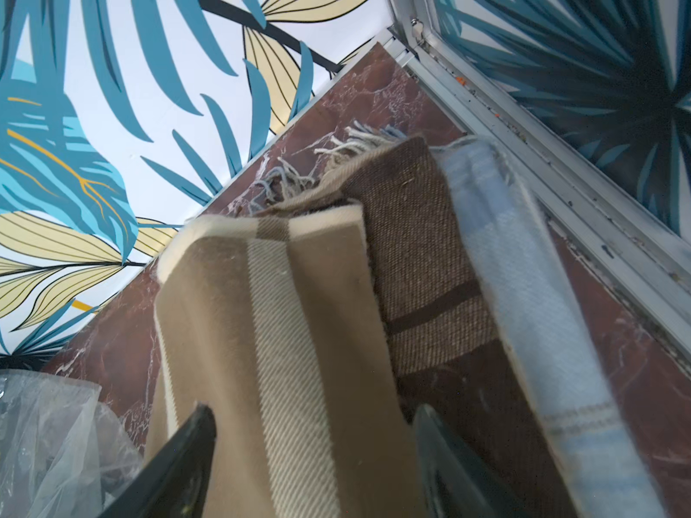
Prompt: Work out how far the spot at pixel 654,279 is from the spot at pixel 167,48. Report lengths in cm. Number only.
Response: 45.0

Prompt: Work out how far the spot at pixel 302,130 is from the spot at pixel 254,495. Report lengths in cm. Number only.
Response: 33.6

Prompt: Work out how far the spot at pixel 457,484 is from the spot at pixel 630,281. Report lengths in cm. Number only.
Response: 20.6

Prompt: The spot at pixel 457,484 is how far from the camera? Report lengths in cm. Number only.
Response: 7.3

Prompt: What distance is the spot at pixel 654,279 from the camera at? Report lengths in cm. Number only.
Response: 22.3

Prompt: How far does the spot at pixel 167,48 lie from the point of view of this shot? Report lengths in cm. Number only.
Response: 27.8

